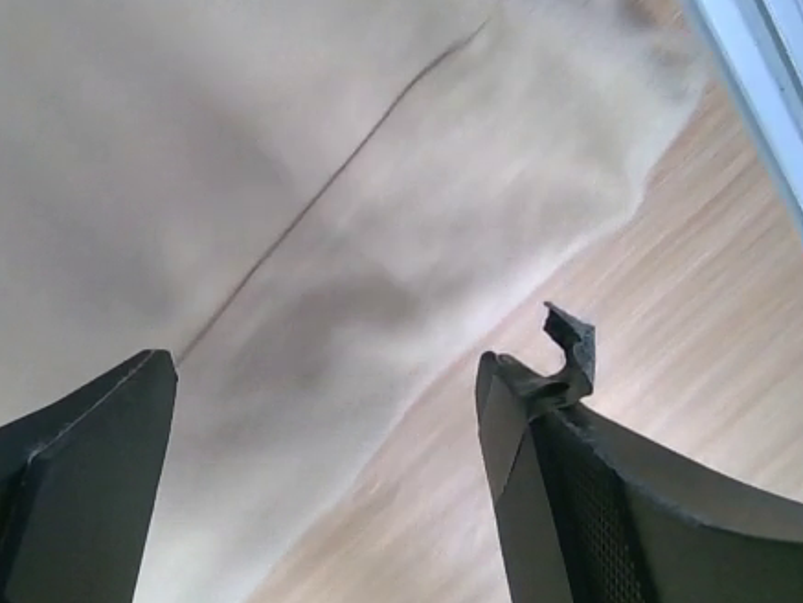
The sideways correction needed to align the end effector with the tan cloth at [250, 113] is 1.6cm left.
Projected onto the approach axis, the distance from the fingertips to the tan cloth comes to 5.1cm.
